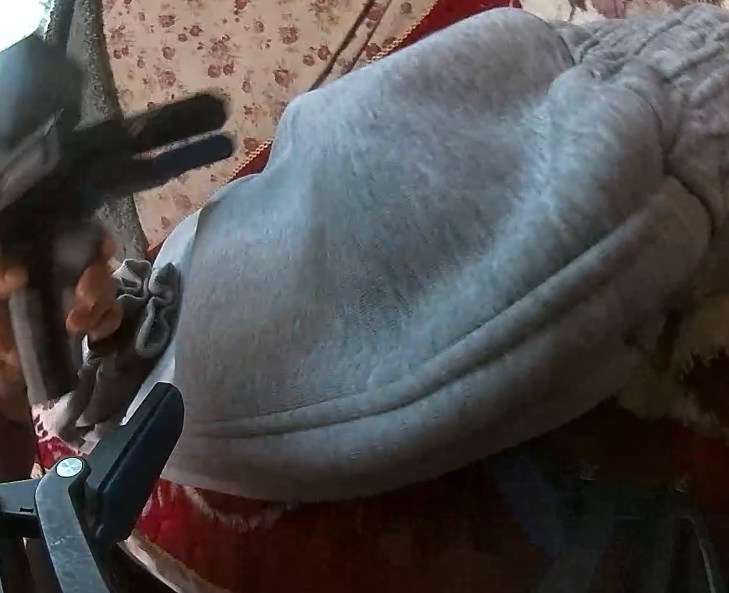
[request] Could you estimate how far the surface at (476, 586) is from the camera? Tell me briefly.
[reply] I'd say 3.5 inches.
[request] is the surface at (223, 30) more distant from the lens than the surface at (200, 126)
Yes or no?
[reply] Yes.
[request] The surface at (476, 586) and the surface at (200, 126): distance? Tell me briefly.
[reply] That's roughly 7.8 inches.
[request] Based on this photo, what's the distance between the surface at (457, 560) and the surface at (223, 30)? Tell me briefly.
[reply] ~24.4 inches
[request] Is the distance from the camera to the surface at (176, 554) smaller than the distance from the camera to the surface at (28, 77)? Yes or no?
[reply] No.
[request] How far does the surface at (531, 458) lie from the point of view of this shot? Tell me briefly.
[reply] Roughly 4.0 inches.
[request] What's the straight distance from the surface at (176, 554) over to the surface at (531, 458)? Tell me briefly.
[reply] 8.4 inches
